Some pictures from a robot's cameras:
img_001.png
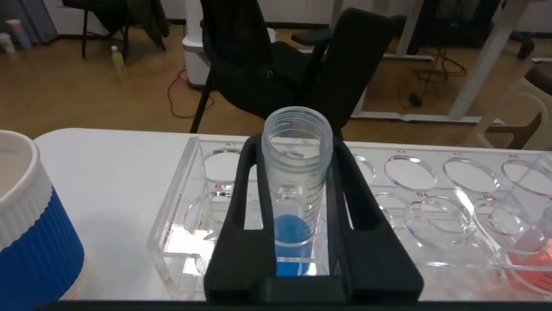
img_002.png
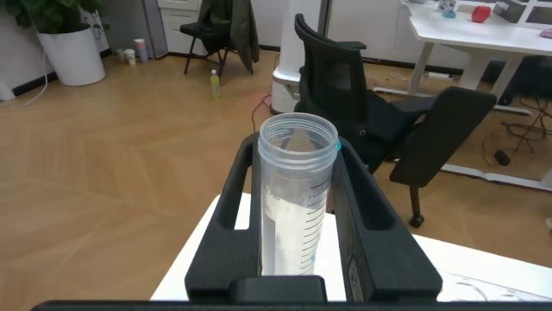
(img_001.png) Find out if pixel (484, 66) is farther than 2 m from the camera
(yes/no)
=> No
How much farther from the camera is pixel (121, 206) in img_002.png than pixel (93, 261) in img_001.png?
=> 1.12 m
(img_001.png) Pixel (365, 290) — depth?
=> About 0.07 m
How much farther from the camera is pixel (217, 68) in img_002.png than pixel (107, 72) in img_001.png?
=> 0.68 m
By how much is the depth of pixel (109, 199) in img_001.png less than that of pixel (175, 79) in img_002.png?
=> 2.20 m
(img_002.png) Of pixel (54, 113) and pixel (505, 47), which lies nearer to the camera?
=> Pixel (505, 47)
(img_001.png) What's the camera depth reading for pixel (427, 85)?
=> About 2.00 m
